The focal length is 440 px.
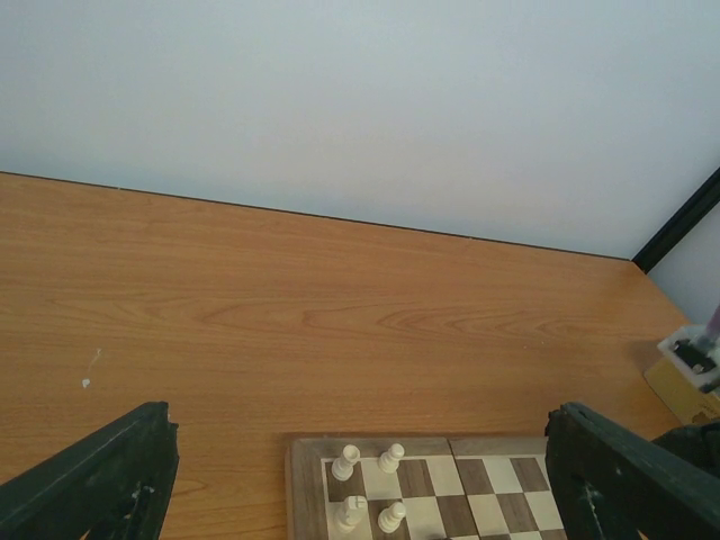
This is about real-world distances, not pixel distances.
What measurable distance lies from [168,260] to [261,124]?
8.31 inches

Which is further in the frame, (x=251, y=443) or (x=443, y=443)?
(x=443, y=443)

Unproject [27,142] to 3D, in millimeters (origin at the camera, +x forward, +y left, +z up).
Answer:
(525, 397, 156)

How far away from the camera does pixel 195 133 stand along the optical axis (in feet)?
1.825

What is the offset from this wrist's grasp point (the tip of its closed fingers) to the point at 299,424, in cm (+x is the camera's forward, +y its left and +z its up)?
(29.7, 5.2, -10.2)

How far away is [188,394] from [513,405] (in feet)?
1.115

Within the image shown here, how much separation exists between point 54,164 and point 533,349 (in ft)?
2.147

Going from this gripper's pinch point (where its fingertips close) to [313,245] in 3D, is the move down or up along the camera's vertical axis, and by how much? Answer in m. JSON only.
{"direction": "up", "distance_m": 0.069}

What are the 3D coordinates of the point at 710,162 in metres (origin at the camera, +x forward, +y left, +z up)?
(0.757, -0.615, 0.189)

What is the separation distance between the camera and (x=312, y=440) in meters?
0.358

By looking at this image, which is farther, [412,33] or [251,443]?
[412,33]

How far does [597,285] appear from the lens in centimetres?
74.6

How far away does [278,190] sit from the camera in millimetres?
635

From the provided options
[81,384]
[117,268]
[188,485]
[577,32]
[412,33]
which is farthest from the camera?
[577,32]

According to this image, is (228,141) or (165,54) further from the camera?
(228,141)

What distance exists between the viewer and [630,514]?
2.65 inches

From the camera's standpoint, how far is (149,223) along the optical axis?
524 mm

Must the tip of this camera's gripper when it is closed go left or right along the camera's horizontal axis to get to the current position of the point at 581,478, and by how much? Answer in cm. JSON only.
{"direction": "right", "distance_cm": 4.1}

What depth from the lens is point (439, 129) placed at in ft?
2.024

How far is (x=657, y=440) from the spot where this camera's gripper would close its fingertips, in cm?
29.3

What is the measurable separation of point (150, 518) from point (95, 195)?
54.7cm

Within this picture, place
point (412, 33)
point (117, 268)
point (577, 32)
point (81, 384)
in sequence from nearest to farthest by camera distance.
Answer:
point (81, 384), point (117, 268), point (412, 33), point (577, 32)

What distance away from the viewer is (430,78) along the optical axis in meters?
0.565

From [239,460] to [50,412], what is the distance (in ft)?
0.491

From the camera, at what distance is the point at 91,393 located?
0.357m

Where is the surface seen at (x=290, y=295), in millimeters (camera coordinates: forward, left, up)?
(507, 75, -27)

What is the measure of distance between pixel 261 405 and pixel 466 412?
0.212 m
